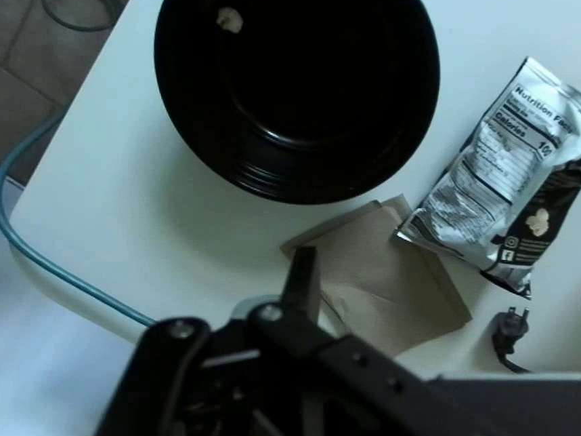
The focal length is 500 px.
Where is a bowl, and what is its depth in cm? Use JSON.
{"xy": [328, 71], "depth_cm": 36.2}
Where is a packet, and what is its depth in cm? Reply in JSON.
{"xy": [491, 166], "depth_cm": 35.6}
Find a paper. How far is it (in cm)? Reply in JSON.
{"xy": [389, 280], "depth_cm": 46.4}
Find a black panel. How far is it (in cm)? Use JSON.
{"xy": [555, 206], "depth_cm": 36.5}
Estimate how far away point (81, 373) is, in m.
1.028
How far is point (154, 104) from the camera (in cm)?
38.5
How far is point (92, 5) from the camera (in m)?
1.086
